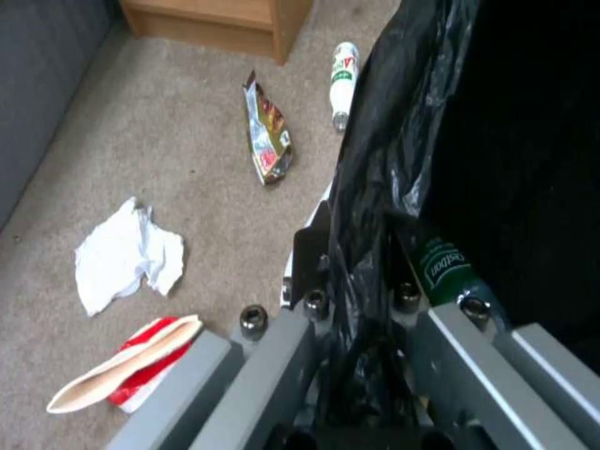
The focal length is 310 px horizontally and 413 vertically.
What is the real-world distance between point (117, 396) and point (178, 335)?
9.8 cm

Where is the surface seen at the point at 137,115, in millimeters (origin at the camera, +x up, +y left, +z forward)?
(168, 321, 606)

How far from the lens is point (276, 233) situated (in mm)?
460

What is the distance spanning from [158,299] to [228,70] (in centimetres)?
39.0

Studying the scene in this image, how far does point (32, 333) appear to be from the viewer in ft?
1.41

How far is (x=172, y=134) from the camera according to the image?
57.4cm

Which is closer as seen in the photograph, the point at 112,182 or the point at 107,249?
the point at 107,249

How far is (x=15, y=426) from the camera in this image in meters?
0.37

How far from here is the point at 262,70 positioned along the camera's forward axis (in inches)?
24.93

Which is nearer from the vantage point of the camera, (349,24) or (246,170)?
(246,170)

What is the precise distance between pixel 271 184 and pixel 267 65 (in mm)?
245

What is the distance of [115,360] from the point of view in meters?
0.34

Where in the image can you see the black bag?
[375, 206]

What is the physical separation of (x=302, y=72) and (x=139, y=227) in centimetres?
37.8

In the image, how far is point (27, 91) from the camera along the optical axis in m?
0.54

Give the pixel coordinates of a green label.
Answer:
(447, 269)

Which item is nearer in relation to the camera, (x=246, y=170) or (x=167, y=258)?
(x=167, y=258)

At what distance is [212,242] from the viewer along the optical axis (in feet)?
1.52

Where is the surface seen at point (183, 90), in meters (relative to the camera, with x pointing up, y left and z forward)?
(0.212, 0.237, 0.626)
